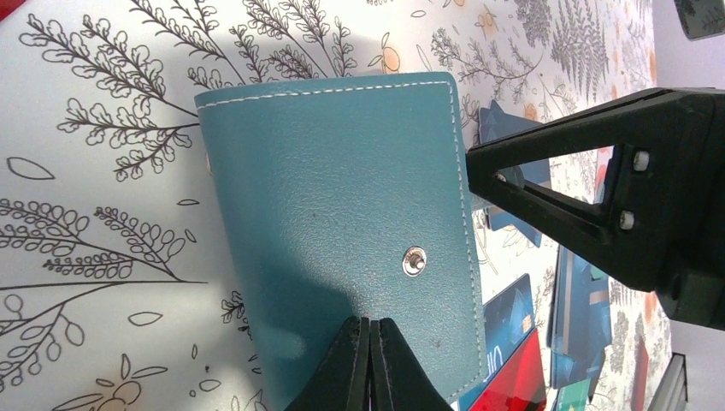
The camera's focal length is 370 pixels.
(1) Suppose someone pokes the floral cloth at column 126, row 334 so it slides right in the picture; does it go toward the centre or away from the centre of the frame?
Solution: Toward the centre.
(2) To push the floral cloth at column 126, row 334 off the farther of the photo's left and right edges, which side of it do I poke, left or right?
Solution: Left.
